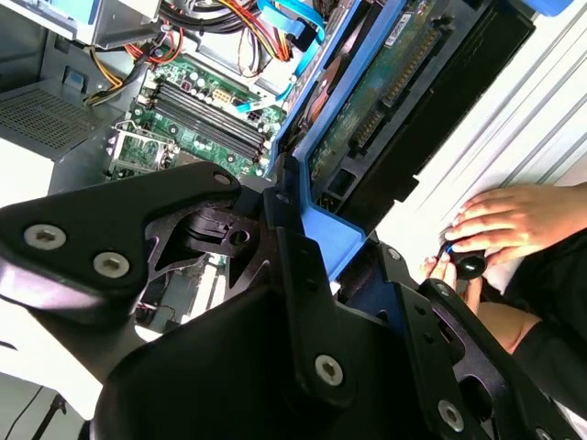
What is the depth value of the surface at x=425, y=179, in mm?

Roughly 481 millimeters.

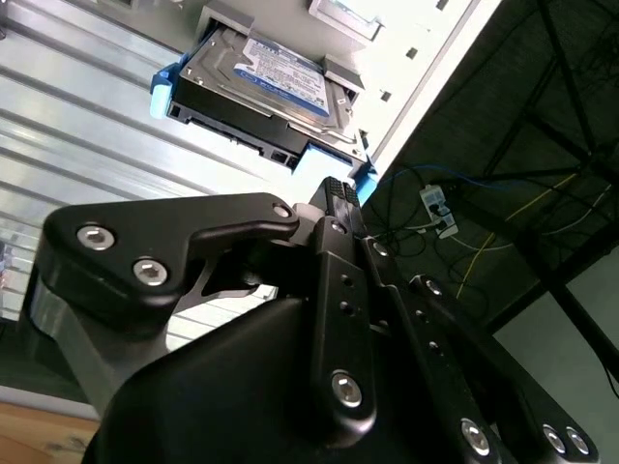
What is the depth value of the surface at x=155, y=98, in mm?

Roughly 167 millimeters.

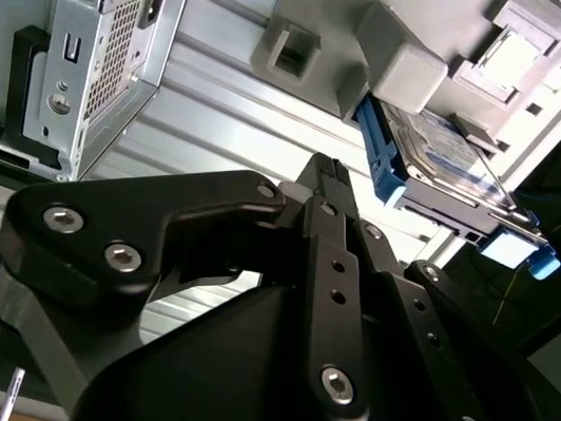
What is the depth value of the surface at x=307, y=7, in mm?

Roughly 308 millimeters.

